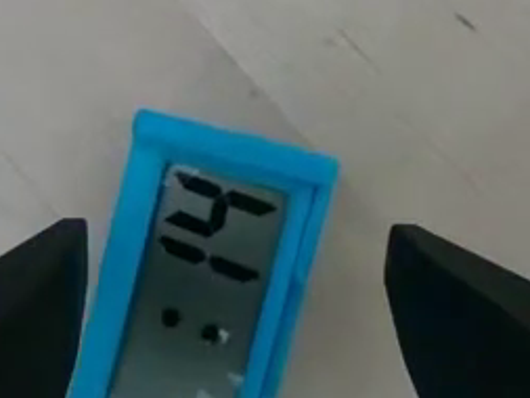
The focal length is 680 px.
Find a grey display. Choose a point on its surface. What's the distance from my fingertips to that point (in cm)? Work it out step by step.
Where the fingertips would meet: at (234, 251), depth ≈ 11.0 cm
Grey display: at (218, 216), depth ≈ 11.5 cm
Ahead = object depth - fingertip depth = 11.5 - 11.0 = 0.5 cm
Right of the fingertips ≈ -0.2 cm
Down from the fingertips ≈ -0.5 cm
Straight-line distance = √(ahead² + right² + down²) = √(0.5² + (-0.2)² + (-0.5)²) = 0.7 cm
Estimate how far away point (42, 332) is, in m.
0.08
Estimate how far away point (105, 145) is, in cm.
13.2
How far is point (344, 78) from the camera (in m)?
0.12
